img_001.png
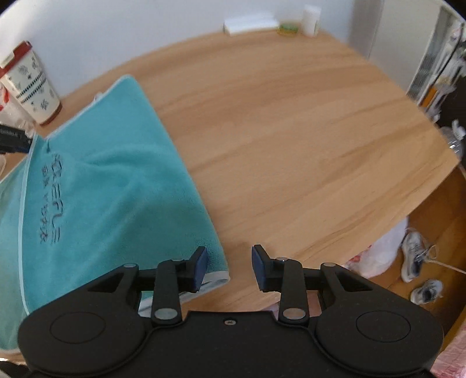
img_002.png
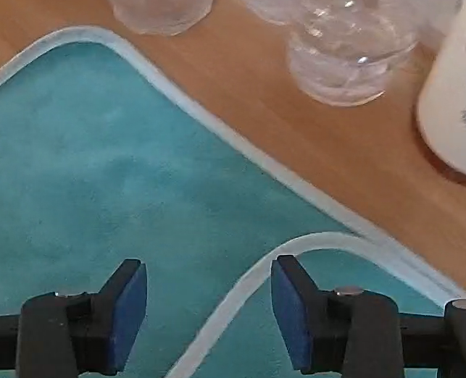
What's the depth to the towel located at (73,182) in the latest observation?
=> About 0.273 m
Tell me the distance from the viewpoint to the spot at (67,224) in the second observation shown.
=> About 0.263 m
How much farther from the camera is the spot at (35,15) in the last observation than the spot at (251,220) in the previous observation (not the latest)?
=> 0.122 m
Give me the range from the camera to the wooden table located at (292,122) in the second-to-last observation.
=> About 0.257 m
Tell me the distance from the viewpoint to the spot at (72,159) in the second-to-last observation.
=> About 0.243 m
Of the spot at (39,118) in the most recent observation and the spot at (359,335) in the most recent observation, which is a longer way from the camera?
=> The spot at (39,118) in the most recent observation
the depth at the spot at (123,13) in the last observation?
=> About 0.305 m
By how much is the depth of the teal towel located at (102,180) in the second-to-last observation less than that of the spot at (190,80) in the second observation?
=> 0.082 m
